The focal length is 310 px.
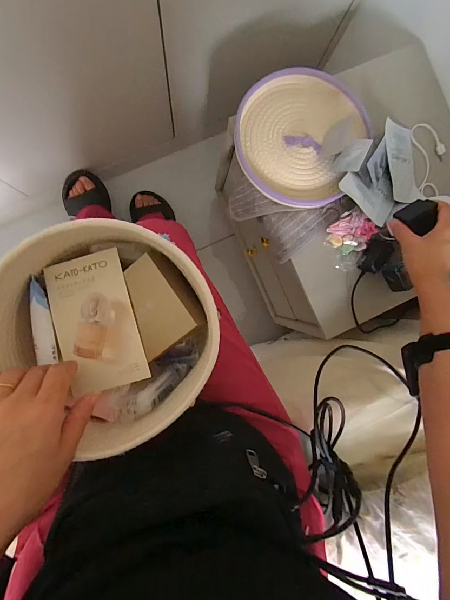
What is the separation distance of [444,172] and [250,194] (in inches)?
14.61

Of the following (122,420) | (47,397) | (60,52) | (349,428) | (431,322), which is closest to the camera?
(47,397)

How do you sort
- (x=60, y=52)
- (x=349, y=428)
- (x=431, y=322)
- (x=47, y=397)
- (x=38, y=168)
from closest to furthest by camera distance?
(x=47, y=397) → (x=431, y=322) → (x=349, y=428) → (x=60, y=52) → (x=38, y=168)

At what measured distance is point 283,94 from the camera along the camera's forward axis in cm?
50.1

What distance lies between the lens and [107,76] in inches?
26.68

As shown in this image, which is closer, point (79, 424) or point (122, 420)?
point (79, 424)

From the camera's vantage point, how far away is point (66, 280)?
1.083ft

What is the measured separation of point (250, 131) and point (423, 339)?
39.4 centimetres

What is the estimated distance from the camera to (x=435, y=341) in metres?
0.36

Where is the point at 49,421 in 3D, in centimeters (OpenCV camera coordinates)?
(-13.0, 9.1, 23.4)

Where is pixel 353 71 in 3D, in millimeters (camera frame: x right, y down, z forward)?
(217, -385, 529)

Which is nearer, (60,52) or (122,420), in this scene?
(122,420)

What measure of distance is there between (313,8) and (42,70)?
54.0cm

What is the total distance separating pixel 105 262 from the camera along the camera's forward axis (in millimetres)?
326

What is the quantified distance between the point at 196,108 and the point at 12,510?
77.4 centimetres

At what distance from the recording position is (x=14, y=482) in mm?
211

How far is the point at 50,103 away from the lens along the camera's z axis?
2.202 ft

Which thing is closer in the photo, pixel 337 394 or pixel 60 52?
pixel 337 394

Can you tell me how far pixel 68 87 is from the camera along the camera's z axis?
66.7 cm

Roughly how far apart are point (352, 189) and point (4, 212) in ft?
3.12

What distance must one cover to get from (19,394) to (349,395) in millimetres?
423

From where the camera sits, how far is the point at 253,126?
19.81 inches

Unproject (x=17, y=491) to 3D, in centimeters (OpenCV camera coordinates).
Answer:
(-13.9, 12.8, 21.1)
